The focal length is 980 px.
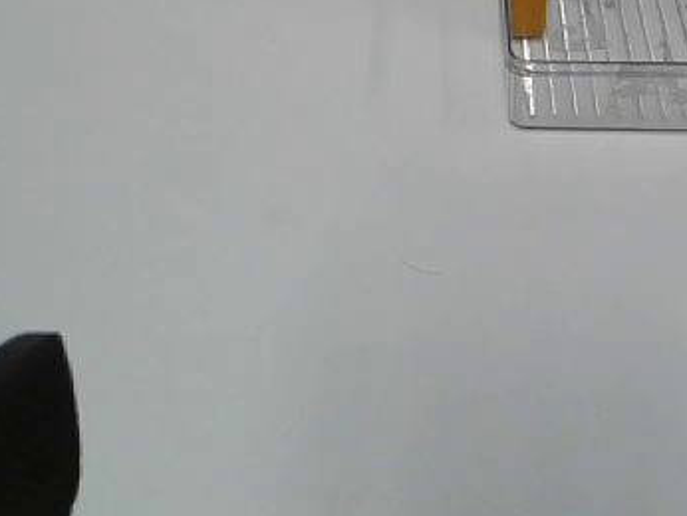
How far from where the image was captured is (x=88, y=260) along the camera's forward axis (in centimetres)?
43.4

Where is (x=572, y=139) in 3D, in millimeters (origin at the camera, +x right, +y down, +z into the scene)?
(111, -57, 464)

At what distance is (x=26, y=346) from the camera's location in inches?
4.55

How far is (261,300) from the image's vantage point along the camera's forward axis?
1.376 feet

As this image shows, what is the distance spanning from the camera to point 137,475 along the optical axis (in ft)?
1.25

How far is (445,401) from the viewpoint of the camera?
1.278ft

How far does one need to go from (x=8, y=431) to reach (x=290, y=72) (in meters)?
0.40

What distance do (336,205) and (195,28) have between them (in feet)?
0.46

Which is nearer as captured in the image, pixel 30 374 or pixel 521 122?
pixel 30 374

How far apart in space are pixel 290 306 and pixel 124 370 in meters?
0.07

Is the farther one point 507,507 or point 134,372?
point 134,372

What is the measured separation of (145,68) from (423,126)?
14.5cm

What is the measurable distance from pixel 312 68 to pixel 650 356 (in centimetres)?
22.0

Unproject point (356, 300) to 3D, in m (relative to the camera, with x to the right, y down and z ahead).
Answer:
(0.006, 0.018, 0.418)

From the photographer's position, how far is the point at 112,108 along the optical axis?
484 mm

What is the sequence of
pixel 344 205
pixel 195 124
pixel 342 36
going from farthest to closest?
pixel 342 36 > pixel 195 124 > pixel 344 205

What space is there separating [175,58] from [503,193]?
18.4cm

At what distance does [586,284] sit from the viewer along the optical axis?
41.8 centimetres

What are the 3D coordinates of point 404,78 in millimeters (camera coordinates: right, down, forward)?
(30, -91, 492)

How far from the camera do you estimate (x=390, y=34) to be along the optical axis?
1.672ft

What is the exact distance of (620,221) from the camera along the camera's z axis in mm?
436

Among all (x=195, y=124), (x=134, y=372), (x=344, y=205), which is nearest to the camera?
(x=134, y=372)

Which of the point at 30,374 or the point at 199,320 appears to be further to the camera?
the point at 199,320
